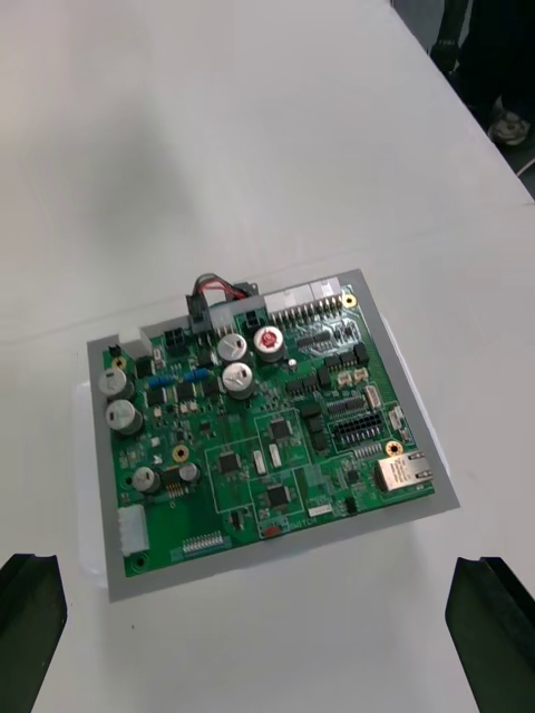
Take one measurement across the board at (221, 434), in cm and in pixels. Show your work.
Actual size: about 16.9 cm
Edge pixels: (114, 463), (393, 390)
Size in pixels = sqrt((393 - 114)^2 + (463 - 390)^2) = 288 px
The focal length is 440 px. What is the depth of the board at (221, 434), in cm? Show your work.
Depth = focal length * actual size / size in pixels = 440 * 16.9 / 288 = 25.8 cm
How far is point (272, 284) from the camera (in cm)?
47.0
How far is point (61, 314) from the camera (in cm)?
48.7
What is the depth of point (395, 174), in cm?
51.9
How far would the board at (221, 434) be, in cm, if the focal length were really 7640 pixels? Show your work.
Depth = focal length * actual size / size in pixels = 7640 * 16.9 / 288 = 448.3 cm
